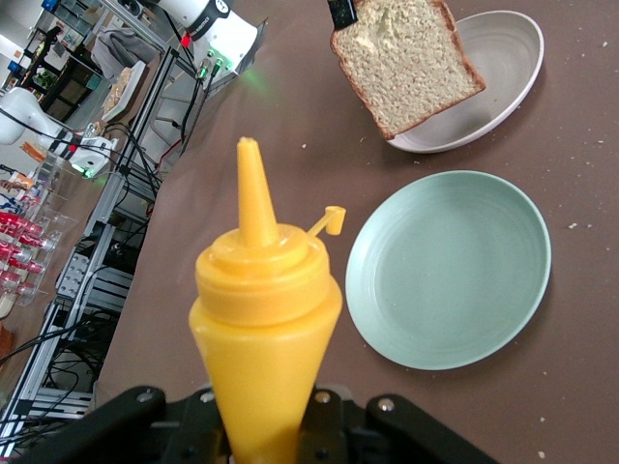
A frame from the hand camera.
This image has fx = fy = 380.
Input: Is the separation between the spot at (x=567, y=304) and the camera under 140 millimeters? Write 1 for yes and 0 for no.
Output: 0
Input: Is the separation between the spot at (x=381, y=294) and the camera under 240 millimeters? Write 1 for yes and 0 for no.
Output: 0
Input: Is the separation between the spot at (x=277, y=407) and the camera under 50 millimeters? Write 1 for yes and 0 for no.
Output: 0
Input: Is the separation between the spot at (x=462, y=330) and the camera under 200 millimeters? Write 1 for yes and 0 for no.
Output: 0
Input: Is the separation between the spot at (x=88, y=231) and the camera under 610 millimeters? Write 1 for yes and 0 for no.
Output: 0
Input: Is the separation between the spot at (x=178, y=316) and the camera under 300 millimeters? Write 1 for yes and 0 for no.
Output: 0
